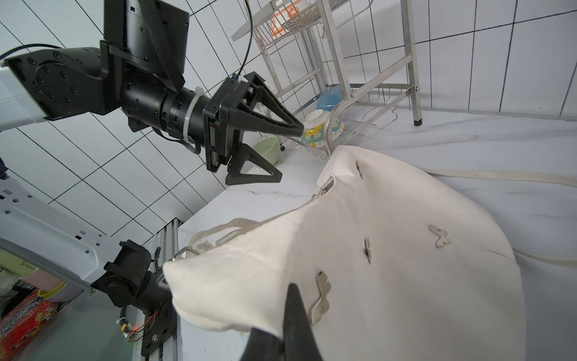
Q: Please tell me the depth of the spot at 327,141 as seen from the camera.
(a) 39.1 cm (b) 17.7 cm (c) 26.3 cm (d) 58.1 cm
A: a
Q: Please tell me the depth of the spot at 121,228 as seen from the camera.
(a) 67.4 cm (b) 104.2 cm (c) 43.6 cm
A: a
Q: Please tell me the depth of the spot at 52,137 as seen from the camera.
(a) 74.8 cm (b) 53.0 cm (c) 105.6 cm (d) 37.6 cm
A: b
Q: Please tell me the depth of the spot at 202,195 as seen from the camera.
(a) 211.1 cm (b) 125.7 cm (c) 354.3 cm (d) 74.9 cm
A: d
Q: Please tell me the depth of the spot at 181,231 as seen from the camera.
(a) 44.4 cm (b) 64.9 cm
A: b
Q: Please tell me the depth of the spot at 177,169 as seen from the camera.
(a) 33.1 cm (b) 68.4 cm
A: b
